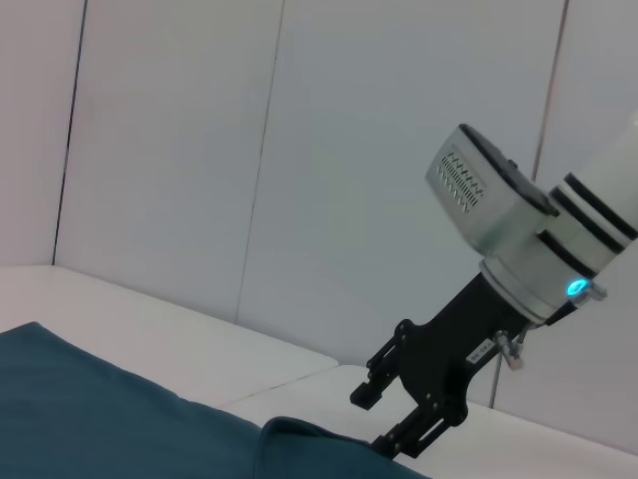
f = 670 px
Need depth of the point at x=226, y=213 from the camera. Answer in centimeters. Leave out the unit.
100.2

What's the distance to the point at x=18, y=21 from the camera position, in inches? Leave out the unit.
40.1

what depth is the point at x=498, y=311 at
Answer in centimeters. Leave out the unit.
45.8

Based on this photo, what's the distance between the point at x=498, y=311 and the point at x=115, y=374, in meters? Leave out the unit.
0.390

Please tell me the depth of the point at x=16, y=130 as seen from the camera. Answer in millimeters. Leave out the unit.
1057

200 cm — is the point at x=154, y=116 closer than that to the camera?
yes

